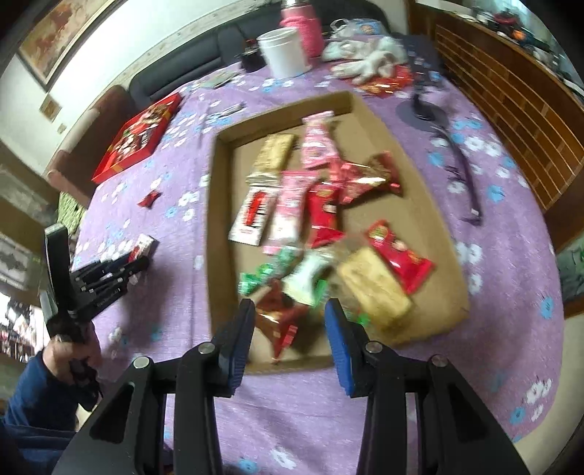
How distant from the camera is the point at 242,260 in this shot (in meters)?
0.231

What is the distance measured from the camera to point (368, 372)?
0.222ft

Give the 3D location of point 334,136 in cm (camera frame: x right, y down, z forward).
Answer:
(5.8, -14.3, 26.5)

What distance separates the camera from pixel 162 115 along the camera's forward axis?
44.6cm

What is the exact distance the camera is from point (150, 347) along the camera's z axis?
0.222m

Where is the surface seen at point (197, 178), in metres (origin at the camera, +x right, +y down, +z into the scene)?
(-0.140, -0.100, 0.307)

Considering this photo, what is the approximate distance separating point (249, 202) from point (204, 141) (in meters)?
0.194

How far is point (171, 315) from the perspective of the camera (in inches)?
9.14

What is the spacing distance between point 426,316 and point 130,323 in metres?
0.358

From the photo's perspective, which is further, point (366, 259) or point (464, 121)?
point (464, 121)

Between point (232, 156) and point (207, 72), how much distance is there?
1.339 meters

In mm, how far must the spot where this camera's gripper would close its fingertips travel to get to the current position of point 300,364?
59

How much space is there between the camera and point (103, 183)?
45.0cm

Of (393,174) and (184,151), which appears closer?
(393,174)

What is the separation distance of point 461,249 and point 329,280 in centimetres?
13.5

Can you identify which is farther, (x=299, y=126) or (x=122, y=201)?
(x=122, y=201)

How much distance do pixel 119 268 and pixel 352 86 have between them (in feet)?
1.494

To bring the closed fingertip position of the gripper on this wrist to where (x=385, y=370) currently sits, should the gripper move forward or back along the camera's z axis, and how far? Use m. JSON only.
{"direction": "back", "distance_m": 0.067}

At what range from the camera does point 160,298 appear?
0.810 ft

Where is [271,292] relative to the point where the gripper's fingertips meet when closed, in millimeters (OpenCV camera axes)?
(-17, 3, 56)

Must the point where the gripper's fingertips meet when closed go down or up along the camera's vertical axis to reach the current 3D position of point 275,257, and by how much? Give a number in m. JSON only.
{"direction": "up", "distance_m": 0.025}

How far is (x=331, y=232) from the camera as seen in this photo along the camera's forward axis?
0.637 ft

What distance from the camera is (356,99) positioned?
24.5 centimetres

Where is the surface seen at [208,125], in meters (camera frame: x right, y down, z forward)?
(-0.156, -0.230, 0.365)

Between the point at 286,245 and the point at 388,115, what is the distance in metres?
0.241

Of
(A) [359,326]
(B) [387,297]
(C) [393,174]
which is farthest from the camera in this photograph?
(C) [393,174]

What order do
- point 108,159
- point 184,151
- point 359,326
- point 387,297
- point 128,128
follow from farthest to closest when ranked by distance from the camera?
point 128,128 → point 108,159 → point 184,151 → point 387,297 → point 359,326
